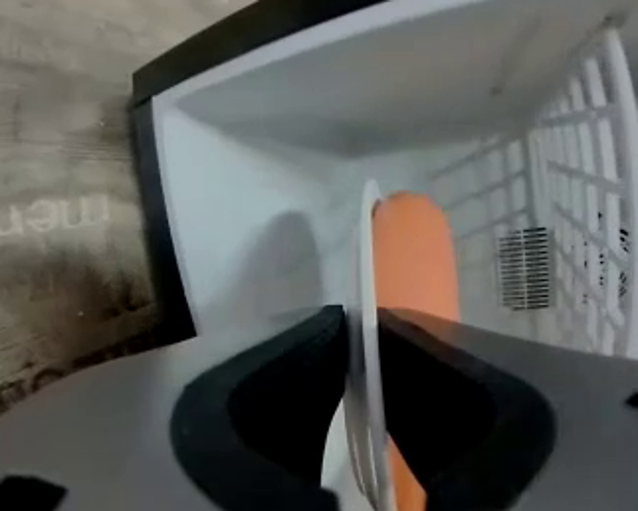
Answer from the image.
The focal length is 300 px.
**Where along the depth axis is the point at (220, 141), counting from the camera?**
156 mm from the camera.

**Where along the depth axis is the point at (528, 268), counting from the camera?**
262 mm from the camera.

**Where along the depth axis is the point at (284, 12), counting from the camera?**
83 mm from the camera.

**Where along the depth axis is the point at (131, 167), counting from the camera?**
165 mm from the camera.

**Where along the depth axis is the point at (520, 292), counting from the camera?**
277 mm from the camera.

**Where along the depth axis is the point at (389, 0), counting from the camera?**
68 mm from the camera.

